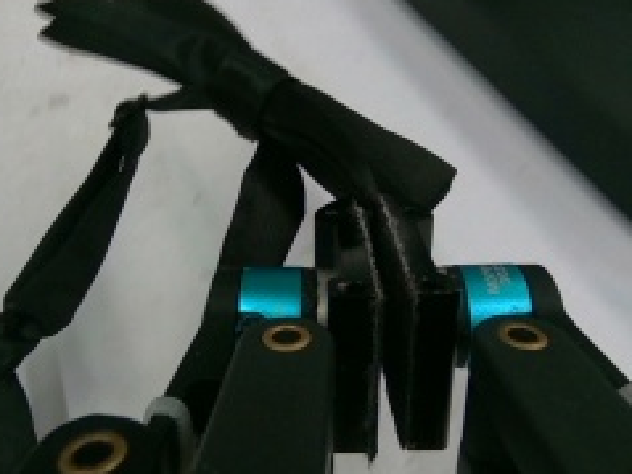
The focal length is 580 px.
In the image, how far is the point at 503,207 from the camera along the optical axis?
0.203 m

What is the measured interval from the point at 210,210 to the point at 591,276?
5.03 inches

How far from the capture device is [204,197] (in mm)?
204

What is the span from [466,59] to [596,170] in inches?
3.01

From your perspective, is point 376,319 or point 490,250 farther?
point 490,250

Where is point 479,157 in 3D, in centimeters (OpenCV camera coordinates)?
(6.2, -3.0, 21.7)

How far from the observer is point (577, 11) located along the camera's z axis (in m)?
0.277

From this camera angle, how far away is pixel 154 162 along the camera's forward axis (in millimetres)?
214

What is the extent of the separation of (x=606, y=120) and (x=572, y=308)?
2.48 inches

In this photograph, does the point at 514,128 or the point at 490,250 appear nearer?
the point at 490,250

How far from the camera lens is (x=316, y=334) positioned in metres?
0.071

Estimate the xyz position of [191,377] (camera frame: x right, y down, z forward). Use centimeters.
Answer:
(-1.6, 1.8, 7.2)

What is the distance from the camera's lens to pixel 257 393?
0.061m

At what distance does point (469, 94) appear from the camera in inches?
9.41

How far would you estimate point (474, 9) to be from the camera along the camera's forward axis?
0.224 m

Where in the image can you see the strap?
(278, 107)

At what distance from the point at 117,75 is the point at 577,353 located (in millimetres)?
228

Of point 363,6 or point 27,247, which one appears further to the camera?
point 363,6
